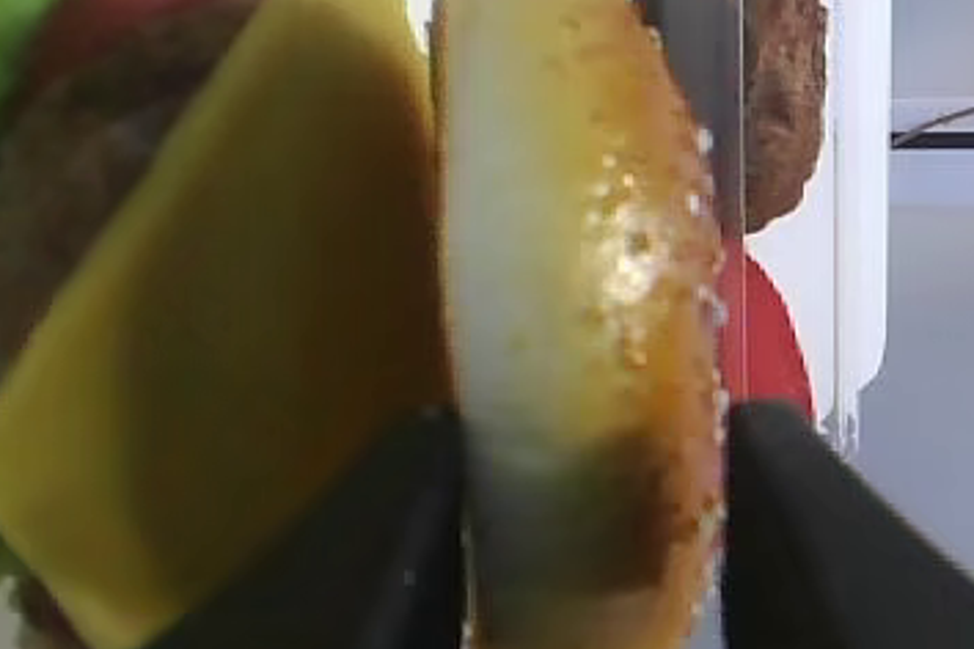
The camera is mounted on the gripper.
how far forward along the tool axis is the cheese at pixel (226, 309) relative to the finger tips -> 20 mm
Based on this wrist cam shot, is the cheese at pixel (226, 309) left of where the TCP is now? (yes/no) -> yes
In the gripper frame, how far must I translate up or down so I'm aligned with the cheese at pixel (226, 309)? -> up: 15 mm
